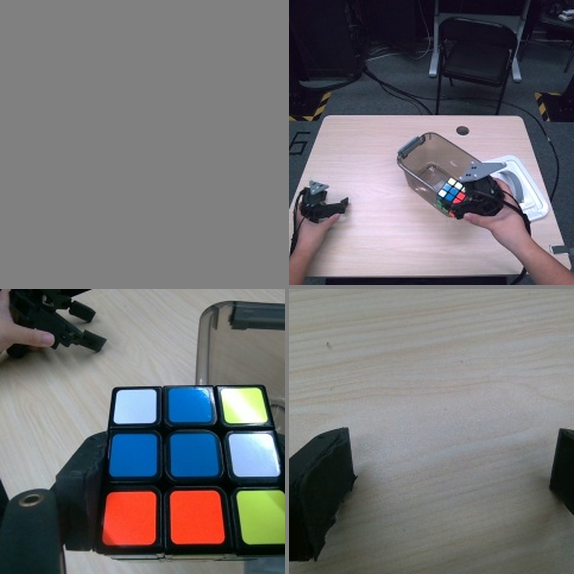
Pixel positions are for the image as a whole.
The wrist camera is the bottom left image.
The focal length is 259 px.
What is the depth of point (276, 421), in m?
0.340
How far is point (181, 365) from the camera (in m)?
0.401
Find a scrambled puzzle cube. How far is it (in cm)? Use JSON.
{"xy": [194, 467], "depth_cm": 8.3}
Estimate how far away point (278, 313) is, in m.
0.269
